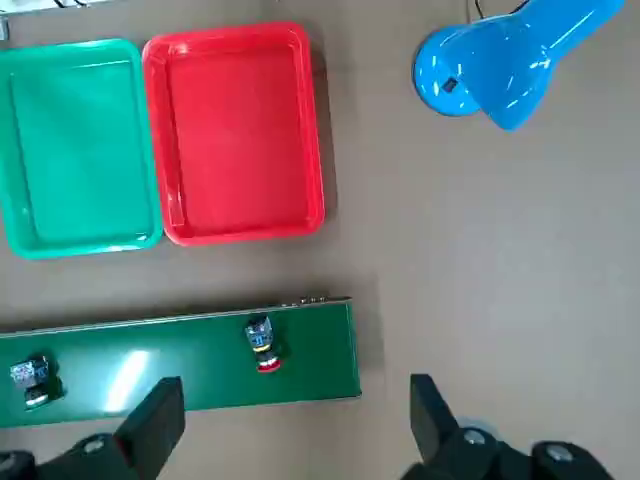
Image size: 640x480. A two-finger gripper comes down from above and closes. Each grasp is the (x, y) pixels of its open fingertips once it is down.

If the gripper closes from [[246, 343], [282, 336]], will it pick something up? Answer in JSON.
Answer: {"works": true}

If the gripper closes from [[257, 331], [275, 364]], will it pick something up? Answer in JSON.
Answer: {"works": false, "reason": "too_narrow"}

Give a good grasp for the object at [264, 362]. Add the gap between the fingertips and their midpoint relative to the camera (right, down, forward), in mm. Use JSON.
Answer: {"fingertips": [[249, 346], [281, 338]], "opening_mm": 51, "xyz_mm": [-86, 155, 595]}

